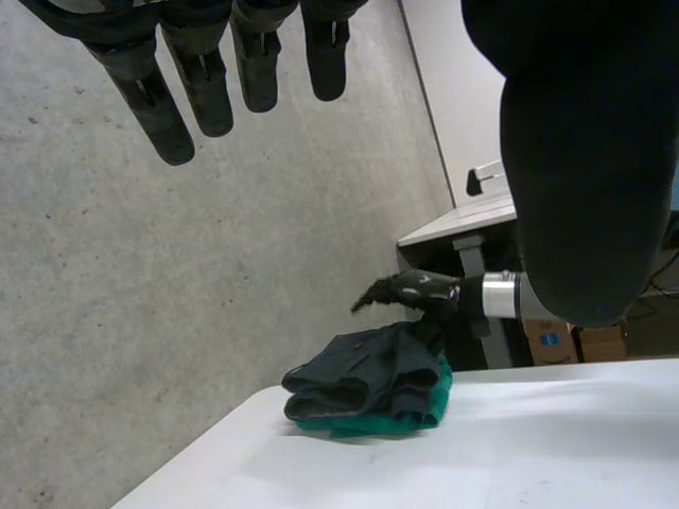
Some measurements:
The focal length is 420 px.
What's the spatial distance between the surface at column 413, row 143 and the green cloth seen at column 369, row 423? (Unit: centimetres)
About 189.2 cm
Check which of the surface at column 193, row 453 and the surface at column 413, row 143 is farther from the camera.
The surface at column 413, row 143
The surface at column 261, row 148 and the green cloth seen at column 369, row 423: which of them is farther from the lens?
The surface at column 261, row 148
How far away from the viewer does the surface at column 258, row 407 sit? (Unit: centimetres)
About 82.5 cm
